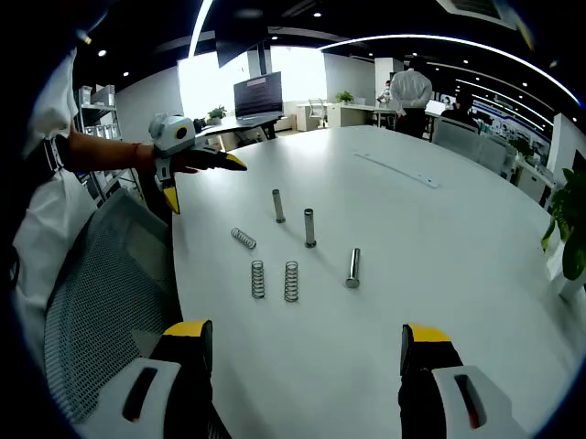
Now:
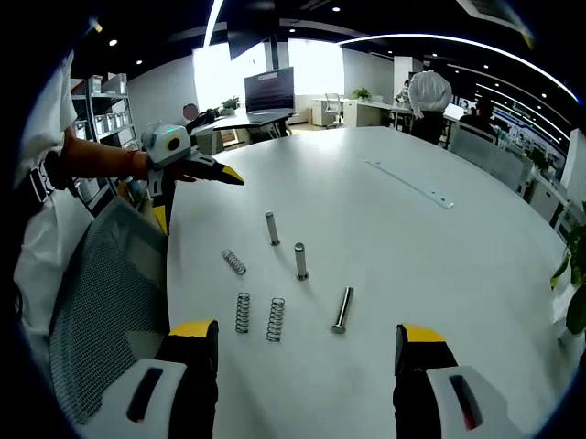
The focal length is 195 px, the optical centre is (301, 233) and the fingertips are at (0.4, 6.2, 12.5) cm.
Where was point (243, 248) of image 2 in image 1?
[250, 227]
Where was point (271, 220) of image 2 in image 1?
[277, 197]
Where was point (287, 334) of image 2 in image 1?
[302, 294]
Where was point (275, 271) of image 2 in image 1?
[283, 242]
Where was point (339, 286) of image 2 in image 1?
[346, 249]
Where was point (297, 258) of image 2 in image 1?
[306, 224]
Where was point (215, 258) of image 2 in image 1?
[223, 237]
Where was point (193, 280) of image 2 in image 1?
[203, 258]
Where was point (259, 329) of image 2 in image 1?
[274, 294]
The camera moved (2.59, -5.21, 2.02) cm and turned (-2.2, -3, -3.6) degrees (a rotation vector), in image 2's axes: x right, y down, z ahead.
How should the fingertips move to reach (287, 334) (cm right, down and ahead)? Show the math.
In image 1: (302, 294)
Lens distortion: too large to triangulate
Depth by eye ≈ 19.8 cm
Right of the camera ≈ -1.6 cm
Down from the camera ≈ 11.4 cm
Offset = (right, down, depth) - fingertips = (-1.6, 11.4, 19.8) - (0.4, 6.2, 12.5) = (-2.0, 5.2, 7.3) cm
Would the fingertips close on that exact spot? no
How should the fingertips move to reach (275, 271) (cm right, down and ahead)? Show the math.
In image 1: (283, 242)
Lens distortion: small
With the camera's turn undone = (283, 242) rotated by (2.2, 3, 3.6) degrees = (293, 234)
Disparity in y = 234 - 271 = -37 px
Pixels from centre = 234 - 233 = 1 px
Depth = (focal length · move down - pixels from centre · move ahead) / disparity = (195 · (-5.21) - 1 · 2.02) / (-37) = (-1015.95 - 2.02) / (-37) = -1017.97 / (-37) = 27.5 cm
Right of the camera ≈ -3.8 cm
Down from the camera ≈ 5.5 cm
Offset = (right, down, depth) - fingertips = (-3.8, 5.5, 27.5) - (0.4, 6.2, 12.5) = (-4.2, -0.7, 15.0) cm
Would the fingertips close on that exact spot? no
